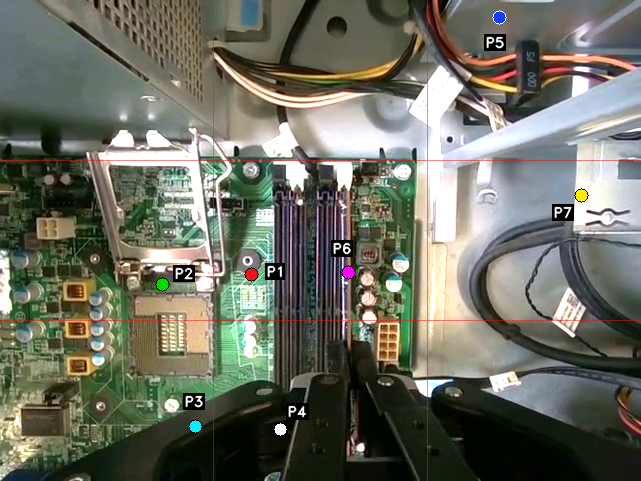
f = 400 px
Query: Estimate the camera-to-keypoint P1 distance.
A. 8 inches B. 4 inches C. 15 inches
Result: A
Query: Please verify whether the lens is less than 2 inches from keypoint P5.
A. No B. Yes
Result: A
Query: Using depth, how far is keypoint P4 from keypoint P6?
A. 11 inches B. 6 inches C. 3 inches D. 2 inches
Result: C
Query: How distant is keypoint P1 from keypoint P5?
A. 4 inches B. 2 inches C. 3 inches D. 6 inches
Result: D
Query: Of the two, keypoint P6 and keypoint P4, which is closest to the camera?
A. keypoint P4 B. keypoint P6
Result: A
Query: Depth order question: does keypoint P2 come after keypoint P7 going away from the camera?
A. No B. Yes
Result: B
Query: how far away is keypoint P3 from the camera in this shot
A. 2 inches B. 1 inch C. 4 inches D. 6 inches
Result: C
